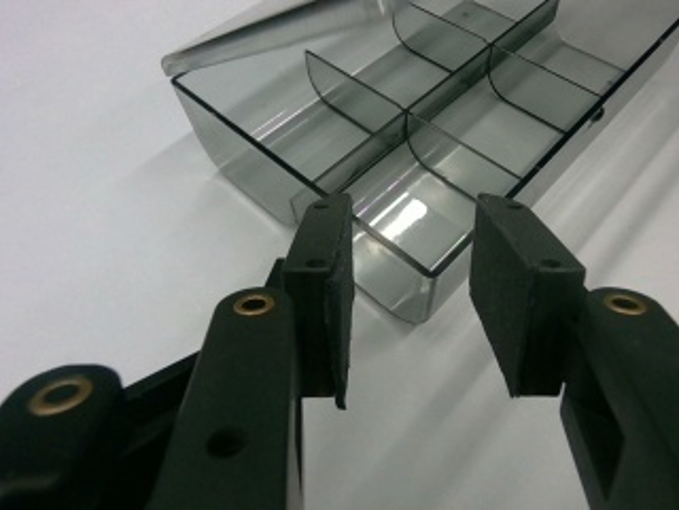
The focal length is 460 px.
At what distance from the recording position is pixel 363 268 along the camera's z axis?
15.1 centimetres

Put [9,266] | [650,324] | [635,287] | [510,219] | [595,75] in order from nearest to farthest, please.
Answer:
[650,324] < [510,219] < [635,287] < [9,266] < [595,75]

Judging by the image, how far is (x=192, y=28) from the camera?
270 mm

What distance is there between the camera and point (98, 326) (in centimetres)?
17.0

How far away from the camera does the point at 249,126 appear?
20.8cm

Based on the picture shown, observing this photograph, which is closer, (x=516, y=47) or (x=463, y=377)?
(x=463, y=377)

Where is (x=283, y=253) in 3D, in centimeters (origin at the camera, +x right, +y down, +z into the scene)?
(-2.1, 0.0, 17.9)

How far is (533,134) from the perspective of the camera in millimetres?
200

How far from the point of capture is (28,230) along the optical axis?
197mm

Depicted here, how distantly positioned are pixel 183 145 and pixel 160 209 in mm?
37

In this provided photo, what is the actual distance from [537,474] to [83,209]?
19.7 centimetres

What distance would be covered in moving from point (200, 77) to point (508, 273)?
14.3cm

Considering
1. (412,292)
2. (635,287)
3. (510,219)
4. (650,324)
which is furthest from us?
(635,287)

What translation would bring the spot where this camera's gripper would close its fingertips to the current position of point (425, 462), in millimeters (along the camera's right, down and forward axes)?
(5, 55, 23)

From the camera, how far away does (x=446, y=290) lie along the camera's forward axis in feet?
0.458

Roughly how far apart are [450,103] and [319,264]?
0.155 metres

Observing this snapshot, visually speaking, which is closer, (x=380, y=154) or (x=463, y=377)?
(x=463, y=377)

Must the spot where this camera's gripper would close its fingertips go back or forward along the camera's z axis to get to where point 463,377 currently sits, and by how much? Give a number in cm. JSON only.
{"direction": "forward", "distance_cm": 3.6}

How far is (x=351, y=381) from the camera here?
0.150 metres

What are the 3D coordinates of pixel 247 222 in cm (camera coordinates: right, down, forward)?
(-3.7, -1.3, 18.9)

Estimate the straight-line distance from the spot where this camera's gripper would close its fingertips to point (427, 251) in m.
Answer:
0.064

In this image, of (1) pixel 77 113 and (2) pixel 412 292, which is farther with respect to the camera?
(1) pixel 77 113

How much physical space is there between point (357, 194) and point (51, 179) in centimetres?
13.6

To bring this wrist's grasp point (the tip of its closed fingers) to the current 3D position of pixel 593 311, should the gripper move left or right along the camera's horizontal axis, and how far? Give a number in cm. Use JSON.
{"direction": "right", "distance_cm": 1.9}

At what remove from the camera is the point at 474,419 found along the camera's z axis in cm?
13.9

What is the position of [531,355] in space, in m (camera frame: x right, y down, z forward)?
(0.033, 0.017, 0.077)

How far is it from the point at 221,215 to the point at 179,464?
0.496ft
